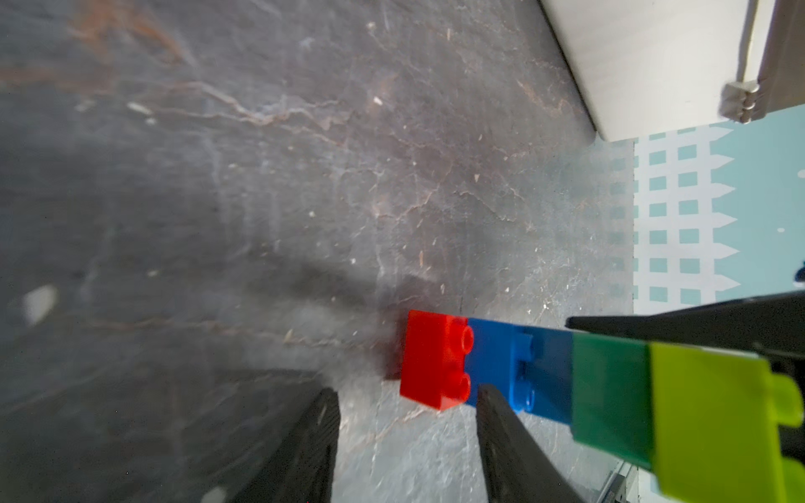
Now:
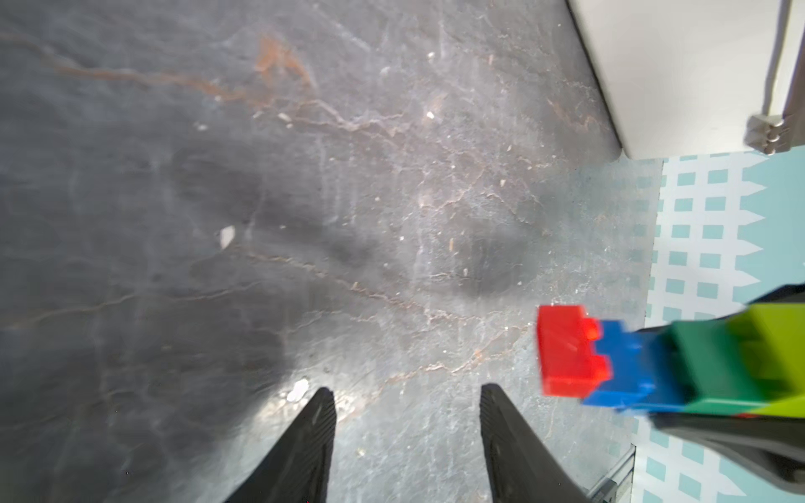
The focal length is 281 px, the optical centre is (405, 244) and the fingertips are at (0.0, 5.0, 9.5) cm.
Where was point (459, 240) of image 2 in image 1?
[430, 252]
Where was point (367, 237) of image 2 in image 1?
[302, 267]
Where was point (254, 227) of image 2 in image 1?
[96, 282]
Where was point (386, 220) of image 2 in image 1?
[328, 240]
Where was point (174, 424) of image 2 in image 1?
out of view
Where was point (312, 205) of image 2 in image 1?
[206, 234]
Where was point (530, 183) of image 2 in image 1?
[508, 175]
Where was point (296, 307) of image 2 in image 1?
[191, 386]
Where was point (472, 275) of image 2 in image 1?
[451, 291]
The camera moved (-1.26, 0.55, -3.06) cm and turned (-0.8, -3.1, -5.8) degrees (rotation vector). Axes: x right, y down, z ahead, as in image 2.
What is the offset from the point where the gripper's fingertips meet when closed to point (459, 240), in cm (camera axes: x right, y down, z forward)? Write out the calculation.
In image 1: (430, 252)
Lens distortion: small
Corrected for the turn = (430, 252) rotated by (0.8, 3.1, 5.8) degrees = (445, 251)
Disparity in x = 445 - 459 = -14 px
Pixels from centre = 445 - 405 = 40 px
Depth = (focal length * move right - pixels from centre * move ahead) / disparity = (281 * (-1.26) - 40 * (-3.06)) / (-14) = (-354.06 - (-122.4)) / (-14) = -231.66 / (-14) = 16.5 cm
Right of the camera = (x - centre x) * depth / focal length = (459 - 405) * 16.5 / 281 = 3.2 cm
Down from the camera = (y - centre y) * depth / focal length = (240 - 244) * 16.5 / 281 = -0.2 cm
From the fingertips = (right, down, depth) - fingertips = (3.2, -0.2, 16.5) - (0.0, 5.0, 9.5) = (3.2, -5.2, 7.0) cm
Between the fingers? no
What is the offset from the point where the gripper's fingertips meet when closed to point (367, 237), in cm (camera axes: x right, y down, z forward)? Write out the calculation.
In image 1: (302, 267)
Lens distortion: small
Corrected for the turn = (302, 267) rotated by (0.8, 3.1, 5.8) degrees = (317, 253)
Disparity in x = 317 - 367 = -50 px
Pixels from centre = 317 - 405 = -88 px
Depth = (focal length * move right - pixels from centre * move ahead) / disparity = (281 * (-1.26) - (-88) * (-3.06)) / (-50) = (-354.06 - 269.28) / (-50) = -623.34 / (-50) = 12.5 cm
Right of the camera = (x - centre x) * depth / focal length = (367 - 405) * 12.5 / 281 = -1.7 cm
Down from the camera = (y - centre y) * depth / focal length = (237 - 244) * 12.5 / 281 = -0.3 cm
From the fingertips = (right, down, depth) - fingertips = (-1.7, -0.3, 12.5) - (0.0, 5.0, 9.5) = (-1.7, -5.3, 3.0) cm
Between the fingers? no
